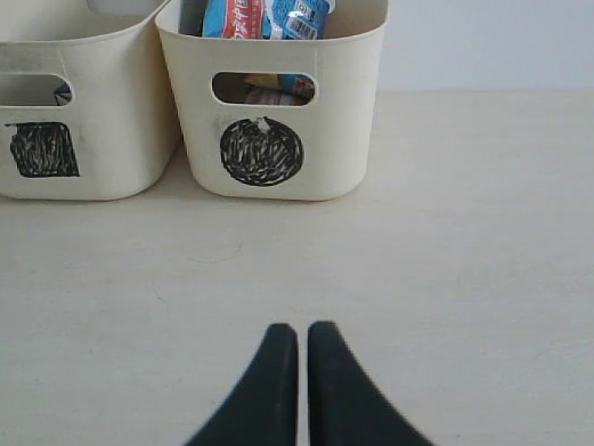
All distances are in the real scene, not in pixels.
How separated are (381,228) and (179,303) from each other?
0.168 m

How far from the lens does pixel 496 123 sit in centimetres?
59.4

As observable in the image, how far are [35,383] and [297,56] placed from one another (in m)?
0.262

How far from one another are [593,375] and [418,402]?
10.5 cm

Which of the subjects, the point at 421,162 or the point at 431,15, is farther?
the point at 431,15

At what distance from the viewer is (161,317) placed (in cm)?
37.5

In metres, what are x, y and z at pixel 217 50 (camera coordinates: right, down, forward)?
(-0.056, -0.120, 0.391)

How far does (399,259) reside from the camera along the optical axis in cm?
41.7

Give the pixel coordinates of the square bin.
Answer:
[43, 149]

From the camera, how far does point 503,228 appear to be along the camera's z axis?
44.5 centimetres

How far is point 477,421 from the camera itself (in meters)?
0.308

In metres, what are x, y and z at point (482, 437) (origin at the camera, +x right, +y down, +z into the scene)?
(0.098, 0.113, 0.300)

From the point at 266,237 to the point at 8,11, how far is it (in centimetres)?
34.0

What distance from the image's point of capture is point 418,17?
0.609 metres

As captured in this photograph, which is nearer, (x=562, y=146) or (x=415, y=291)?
(x=415, y=291)

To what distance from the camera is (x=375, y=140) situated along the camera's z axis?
568 millimetres

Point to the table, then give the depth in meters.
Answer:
[490,281], 0.397 meters

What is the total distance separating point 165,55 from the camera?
420mm

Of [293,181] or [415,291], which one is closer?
[415,291]
